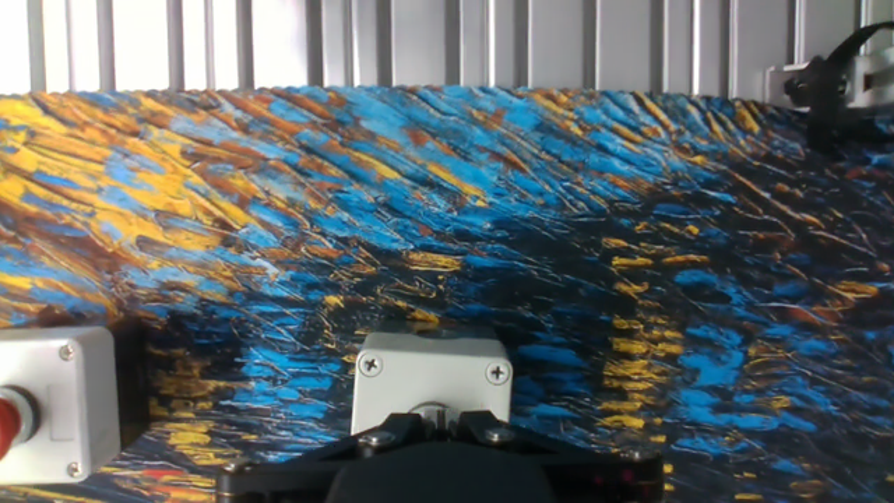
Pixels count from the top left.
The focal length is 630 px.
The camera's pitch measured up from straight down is 4 deg.
